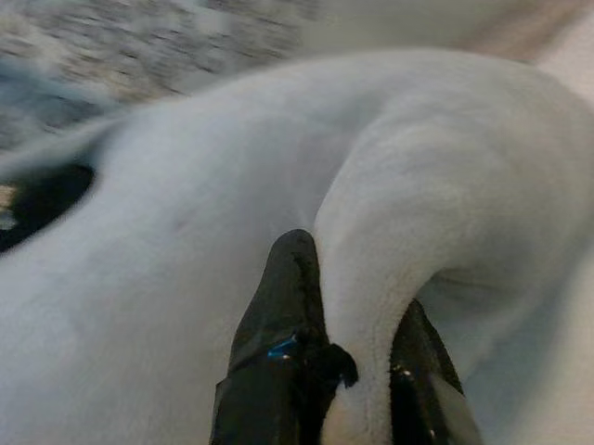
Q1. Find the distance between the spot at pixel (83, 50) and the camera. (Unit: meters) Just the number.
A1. 0.26

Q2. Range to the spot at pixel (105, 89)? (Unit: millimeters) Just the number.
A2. 269

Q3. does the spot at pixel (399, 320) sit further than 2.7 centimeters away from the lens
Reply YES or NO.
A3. YES

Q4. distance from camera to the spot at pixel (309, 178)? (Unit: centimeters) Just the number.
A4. 11

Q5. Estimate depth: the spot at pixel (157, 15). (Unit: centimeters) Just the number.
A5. 28

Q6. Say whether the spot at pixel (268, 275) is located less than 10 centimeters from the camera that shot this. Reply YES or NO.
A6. YES

